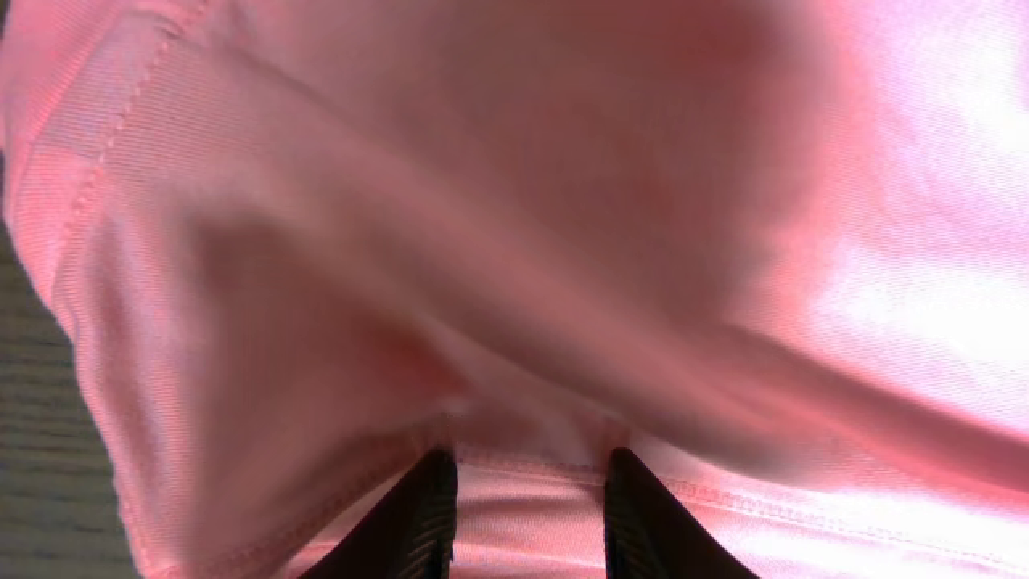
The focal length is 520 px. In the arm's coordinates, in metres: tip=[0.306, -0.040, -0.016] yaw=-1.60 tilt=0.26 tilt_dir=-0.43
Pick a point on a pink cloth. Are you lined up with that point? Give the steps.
Pink cloth: at (526, 232)
Spot straight below the gripper: (513, 470)
Gap right in the picture ≈ 0.003 m
Gap up in the picture ≈ 0.043 m
Picture right, in the arm's axes = (cos(yaw), sin(yaw)) = (cos(-1.60), sin(-1.60)) = (-0.029, -1.000)
Picture up, in the arm's axes = (-sin(yaw), cos(yaw)) = (1.000, -0.029)
Move = gap right * picture right + gap up * picture up = 0.003 * (-0.029, -1.000) + 0.043 * (1.000, -0.029) = (0.043, -0.004) m
New position = tip + move = (0.306, -0.040) + (0.043, -0.004) = (0.349, -0.044) m
Distance to move = sqrt(0.043^2 + (-0.004)^2) = 0.043 m
Lined up (within 0.02 m)? 0.043 >= 0.02, so no
